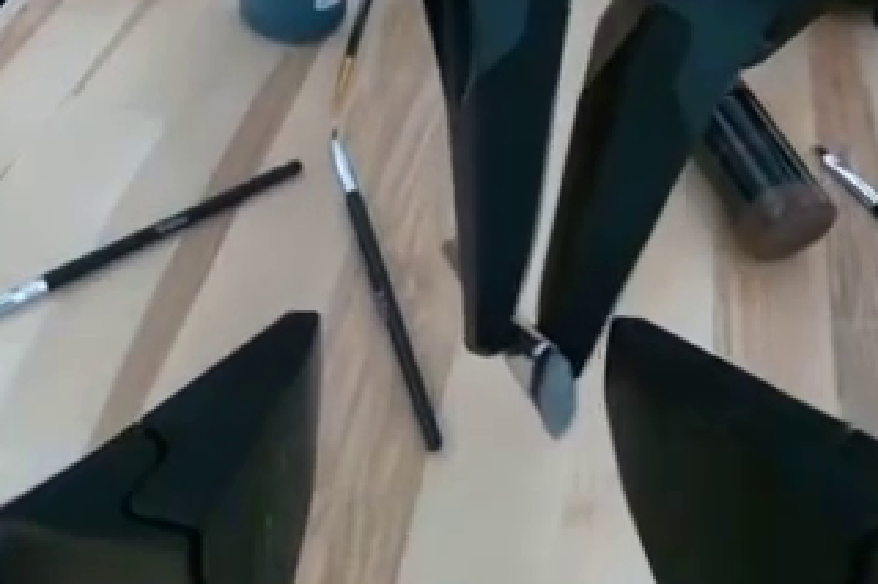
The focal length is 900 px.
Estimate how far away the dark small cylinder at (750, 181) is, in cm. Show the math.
True span: about 3.2 cm
Edges: (722, 201), (791, 152)
Span in the image = sqrt((791 - 722)^2 + (201 - 152)^2) = 85 px
Distance from the camera = focal length * true span / span in the image = 900 * 3.2 / 85 = 33.9 cm
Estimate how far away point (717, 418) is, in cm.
7.8
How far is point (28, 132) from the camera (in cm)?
34.9
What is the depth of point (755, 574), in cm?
7.2
